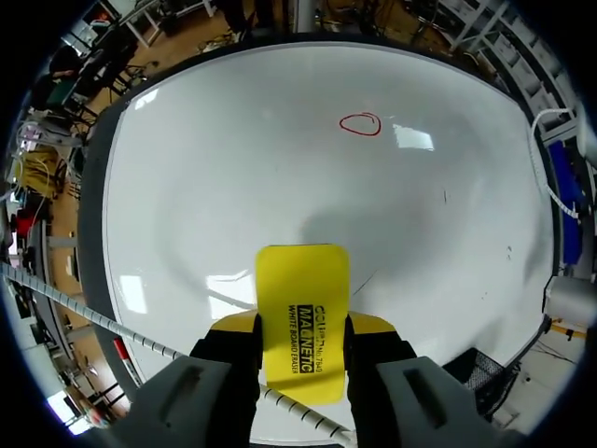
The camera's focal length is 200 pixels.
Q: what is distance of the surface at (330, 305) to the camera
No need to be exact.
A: From the lens, the surface at (330, 305) is about 9 centimetres away.
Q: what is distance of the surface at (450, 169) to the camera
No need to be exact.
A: From the lens, the surface at (450, 169) is about 17 centimetres away.
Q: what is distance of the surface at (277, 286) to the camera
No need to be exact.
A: From the lens, the surface at (277, 286) is about 9 centimetres away.
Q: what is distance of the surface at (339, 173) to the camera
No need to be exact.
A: From the lens, the surface at (339, 173) is about 17 centimetres away.
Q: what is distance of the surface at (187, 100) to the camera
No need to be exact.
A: From the lens, the surface at (187, 100) is about 18 centimetres away.
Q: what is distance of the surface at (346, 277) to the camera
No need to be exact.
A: From the lens, the surface at (346, 277) is about 9 centimetres away.
